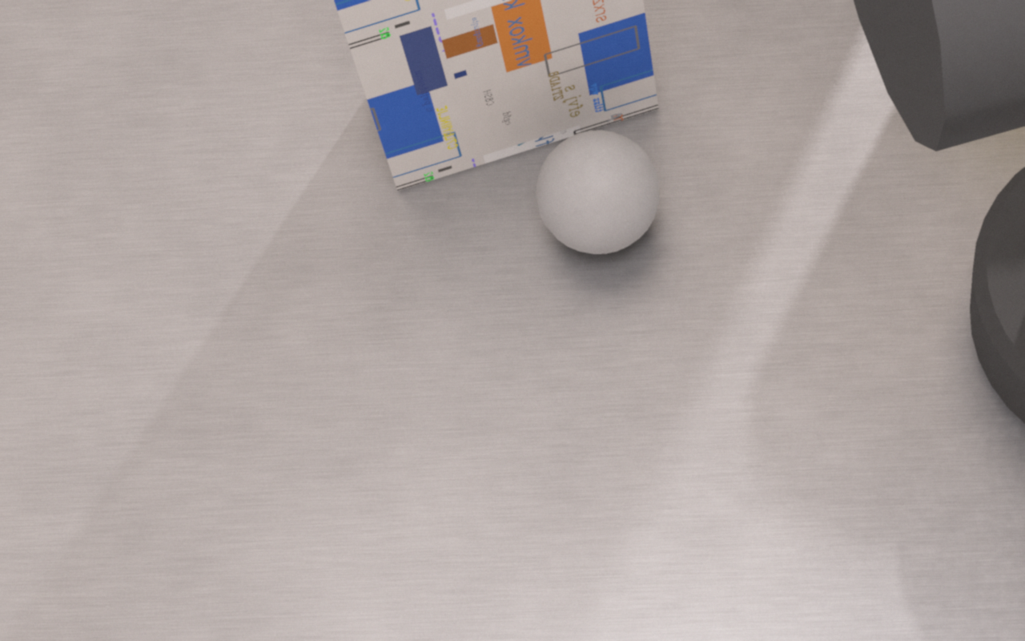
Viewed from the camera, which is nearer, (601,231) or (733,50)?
(601,231)

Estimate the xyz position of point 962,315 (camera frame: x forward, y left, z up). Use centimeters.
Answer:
(80.4, -14.3, 0.2)

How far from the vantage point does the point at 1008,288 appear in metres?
0.768

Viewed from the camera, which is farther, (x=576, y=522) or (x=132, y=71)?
(x=132, y=71)

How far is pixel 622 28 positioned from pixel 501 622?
0.191 m

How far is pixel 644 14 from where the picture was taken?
2.628ft

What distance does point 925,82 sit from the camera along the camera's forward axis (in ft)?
1.434

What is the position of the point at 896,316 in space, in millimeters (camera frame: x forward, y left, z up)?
(807, -122, 1)

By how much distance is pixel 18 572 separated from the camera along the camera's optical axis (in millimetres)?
805

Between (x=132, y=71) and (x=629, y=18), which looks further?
(x=132, y=71)

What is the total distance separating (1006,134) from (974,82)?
1.369ft

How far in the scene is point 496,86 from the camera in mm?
812

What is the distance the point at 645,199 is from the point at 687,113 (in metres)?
0.057

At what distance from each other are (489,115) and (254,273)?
9.5 cm

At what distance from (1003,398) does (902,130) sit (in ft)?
0.344

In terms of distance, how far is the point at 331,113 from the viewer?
2.848ft

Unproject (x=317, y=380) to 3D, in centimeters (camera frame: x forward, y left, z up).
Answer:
(82.3, 6.3, -1.9)

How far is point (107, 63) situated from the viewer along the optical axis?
2.917ft

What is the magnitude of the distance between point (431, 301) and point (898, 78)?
0.384 meters

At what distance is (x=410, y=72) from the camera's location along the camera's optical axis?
0.792 metres

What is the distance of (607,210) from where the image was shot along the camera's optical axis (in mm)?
799
